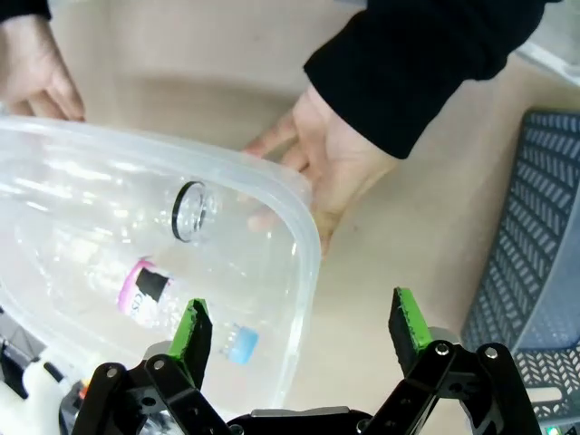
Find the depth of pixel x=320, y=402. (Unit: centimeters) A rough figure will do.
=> 43 cm
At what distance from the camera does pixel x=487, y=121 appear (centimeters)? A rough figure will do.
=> 25 cm
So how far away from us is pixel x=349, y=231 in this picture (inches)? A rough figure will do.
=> 13 in
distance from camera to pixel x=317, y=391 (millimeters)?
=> 422 mm
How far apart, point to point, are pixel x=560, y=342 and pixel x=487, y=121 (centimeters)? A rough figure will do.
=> 32 cm
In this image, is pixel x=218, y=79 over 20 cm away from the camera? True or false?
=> true
